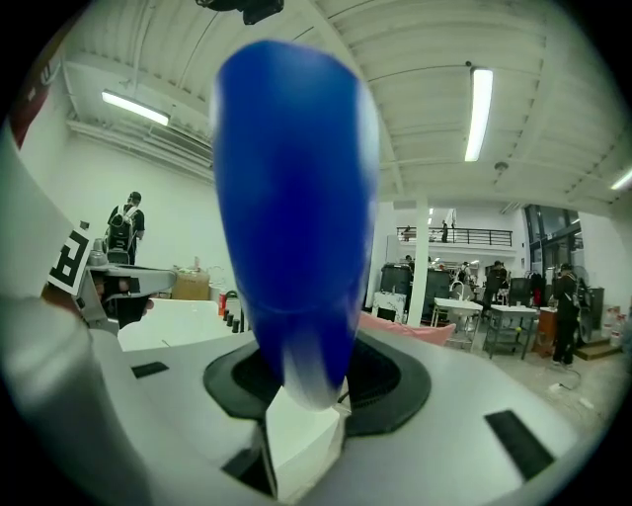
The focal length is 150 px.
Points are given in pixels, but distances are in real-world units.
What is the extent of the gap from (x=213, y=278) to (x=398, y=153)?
4.121 meters

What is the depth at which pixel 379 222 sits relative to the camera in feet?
10.656

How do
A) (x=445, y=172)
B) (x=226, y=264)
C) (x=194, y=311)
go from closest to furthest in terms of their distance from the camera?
(x=194, y=311), (x=445, y=172), (x=226, y=264)

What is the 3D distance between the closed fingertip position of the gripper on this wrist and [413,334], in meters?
0.838

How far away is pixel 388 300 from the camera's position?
2.096 metres

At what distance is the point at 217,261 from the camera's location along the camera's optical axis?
3.050 meters

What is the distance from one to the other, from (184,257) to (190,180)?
161.8cm

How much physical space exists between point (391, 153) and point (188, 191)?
3.783 m

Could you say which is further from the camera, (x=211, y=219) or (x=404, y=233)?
(x=404, y=233)

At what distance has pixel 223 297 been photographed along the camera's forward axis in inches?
41.28

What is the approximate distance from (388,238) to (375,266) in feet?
4.143

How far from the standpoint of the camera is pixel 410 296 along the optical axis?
2615mm

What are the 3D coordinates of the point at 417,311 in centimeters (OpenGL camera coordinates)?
(166.4, -105.6, -214.9)

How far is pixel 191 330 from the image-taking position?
3.331 feet

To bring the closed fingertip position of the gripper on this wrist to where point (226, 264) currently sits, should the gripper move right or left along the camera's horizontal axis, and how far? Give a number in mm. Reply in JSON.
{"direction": "left", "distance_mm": 2191}

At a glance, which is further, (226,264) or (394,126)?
(226,264)

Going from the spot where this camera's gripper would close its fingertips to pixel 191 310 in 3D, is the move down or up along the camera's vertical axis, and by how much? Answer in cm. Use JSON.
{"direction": "down", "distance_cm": 51.6}

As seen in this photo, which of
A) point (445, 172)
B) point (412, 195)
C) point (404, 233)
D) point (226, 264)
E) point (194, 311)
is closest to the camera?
point (194, 311)

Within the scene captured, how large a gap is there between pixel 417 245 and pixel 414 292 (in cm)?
81.9

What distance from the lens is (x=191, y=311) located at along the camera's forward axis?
1.071 metres

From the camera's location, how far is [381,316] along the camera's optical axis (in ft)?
6.863

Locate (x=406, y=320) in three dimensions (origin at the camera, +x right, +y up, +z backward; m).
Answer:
(1.567, -1.278, -2.300)

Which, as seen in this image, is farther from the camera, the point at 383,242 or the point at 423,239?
the point at 383,242

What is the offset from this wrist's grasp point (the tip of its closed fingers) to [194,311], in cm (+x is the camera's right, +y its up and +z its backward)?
(-115.5, -53.0, -98.7)

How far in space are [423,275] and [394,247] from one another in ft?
5.885

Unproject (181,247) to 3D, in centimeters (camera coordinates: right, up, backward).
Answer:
(-278.1, 3.6, -239.1)

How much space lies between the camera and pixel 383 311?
209.5 centimetres
